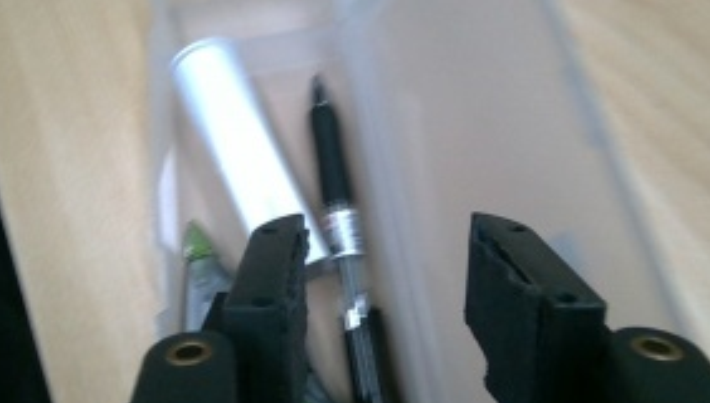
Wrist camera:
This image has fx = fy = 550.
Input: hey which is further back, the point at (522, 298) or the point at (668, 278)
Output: the point at (668, 278)
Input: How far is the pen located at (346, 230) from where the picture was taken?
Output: 17.7 cm
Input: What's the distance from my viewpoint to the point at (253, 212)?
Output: 16.9 cm
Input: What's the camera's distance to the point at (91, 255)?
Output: 18.6 cm
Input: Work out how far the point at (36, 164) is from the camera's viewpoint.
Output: 20.2 cm
